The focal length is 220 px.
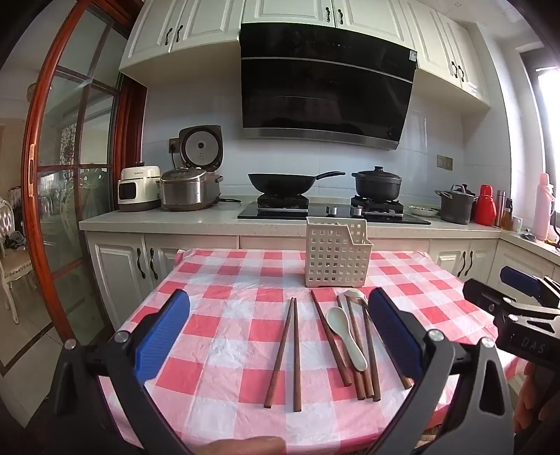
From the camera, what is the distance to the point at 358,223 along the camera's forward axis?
50.6 centimetres

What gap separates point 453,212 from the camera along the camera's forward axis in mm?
818

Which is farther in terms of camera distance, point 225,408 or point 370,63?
point 370,63

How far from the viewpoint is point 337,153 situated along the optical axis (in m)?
1.19

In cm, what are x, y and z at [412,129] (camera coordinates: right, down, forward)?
(90.4, -68.1, 114.3)

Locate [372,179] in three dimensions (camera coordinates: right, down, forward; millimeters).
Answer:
(411, -222, 871)

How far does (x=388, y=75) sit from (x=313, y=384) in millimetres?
1251

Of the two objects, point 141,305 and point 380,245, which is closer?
point 141,305

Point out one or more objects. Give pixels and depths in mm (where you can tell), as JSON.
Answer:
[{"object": "white perforated basket", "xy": [335, 257], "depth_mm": 454}, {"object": "glass door", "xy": [70, 174]}, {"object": "red-and-white checked tablecloth", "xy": [228, 315], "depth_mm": 364}]

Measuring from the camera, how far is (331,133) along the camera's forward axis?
1063 millimetres

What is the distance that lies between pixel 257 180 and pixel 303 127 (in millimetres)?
430

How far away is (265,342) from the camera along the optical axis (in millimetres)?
301

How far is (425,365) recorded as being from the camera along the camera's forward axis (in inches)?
2.11

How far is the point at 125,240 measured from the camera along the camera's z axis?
0.71m

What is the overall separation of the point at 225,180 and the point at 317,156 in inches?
21.95

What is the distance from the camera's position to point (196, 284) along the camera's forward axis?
0.47 meters

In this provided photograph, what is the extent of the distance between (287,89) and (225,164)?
56.0cm

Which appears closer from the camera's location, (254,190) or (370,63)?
(370,63)
